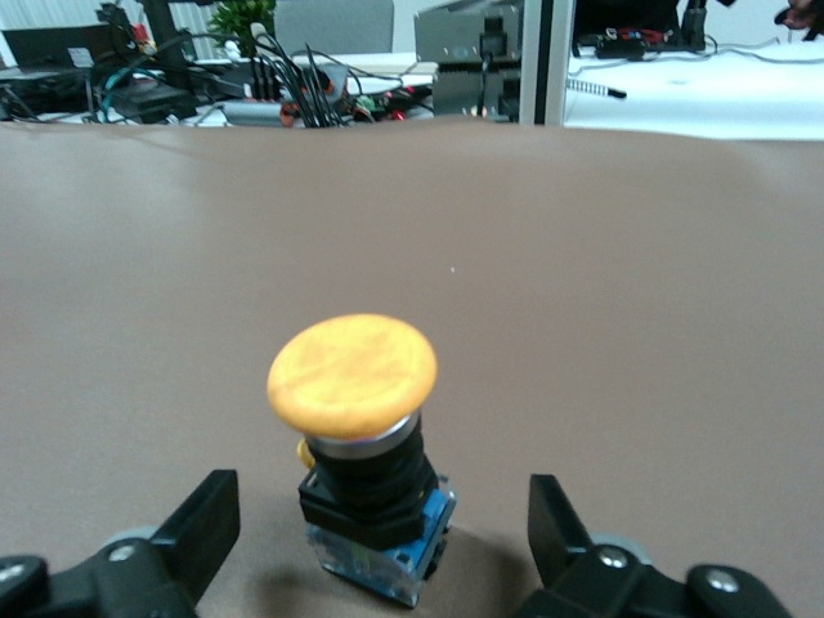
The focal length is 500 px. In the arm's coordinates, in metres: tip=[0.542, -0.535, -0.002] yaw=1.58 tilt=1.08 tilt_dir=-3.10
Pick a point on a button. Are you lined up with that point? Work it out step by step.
Button: at (350, 375)
Spot straight below the gripper: (384, 503)
Offset right in the image ~ 0.001 m
Offset up in the image ~ -0.022 m (measured in the arm's xy plane; from this camera angle, the point appears above the landing spot)
Image right, in the arm's axes = (cos(yaw), sin(yaw)) = (cos(1.58), sin(1.58)) = (-0.009, 1.000)
Image up, in the arm's axes = (-sin(yaw), cos(yaw)) = (-1.000, -0.009)
Move = offset right * image right + offset up * image up = 0.001 * (-0.009, 1.000) + (-0.022) * (-1.000, -0.009) = (0.022, 0.001) m
Goal = tip + move = (0.542, -0.535) + (0.022, 0.001) = (0.564, -0.534) m
Length of the move = sqrt(0.022**2 + 0.001**2) = 0.022 m
Lined up (within 0.02 m)? 0.022 >= 0.02, so no
